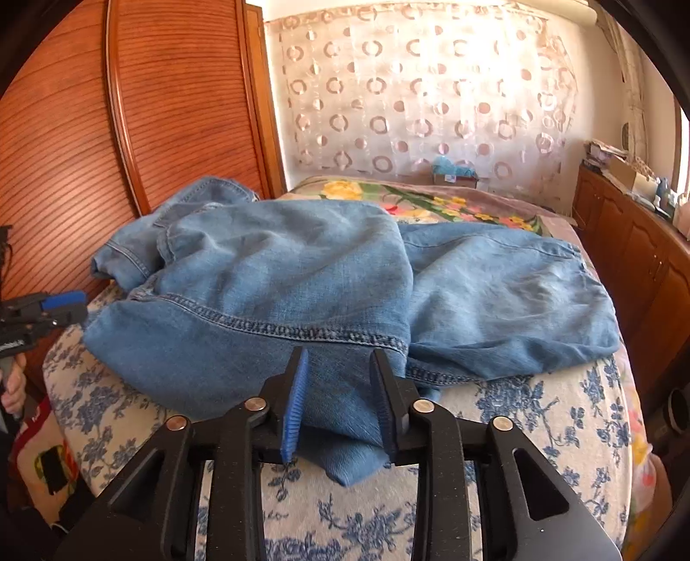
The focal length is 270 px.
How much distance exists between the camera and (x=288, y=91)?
1.73 m

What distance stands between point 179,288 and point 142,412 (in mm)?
120

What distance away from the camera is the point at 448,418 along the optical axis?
6.7 centimetres

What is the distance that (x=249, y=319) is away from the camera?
0.18 m

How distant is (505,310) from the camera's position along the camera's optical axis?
0.685ft

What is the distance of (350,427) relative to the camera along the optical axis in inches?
4.45

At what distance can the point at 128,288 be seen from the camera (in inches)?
10.56

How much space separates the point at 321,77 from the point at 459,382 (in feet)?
7.23

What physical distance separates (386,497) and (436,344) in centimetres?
10.7

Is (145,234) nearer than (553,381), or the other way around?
(553,381)

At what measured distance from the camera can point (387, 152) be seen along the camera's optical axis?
180.9cm

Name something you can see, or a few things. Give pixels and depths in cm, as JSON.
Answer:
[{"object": "flowered blanket", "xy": [431, 199], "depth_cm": 111.5}]

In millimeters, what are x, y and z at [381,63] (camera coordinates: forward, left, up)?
(1376, -309, 1578)

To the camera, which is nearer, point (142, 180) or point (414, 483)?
point (414, 483)

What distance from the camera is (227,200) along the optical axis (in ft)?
1.28

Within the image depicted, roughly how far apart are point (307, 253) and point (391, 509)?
0.697ft

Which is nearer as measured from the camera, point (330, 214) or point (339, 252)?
point (339, 252)

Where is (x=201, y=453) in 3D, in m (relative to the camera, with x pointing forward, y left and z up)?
(0.061, 0.042, -0.051)
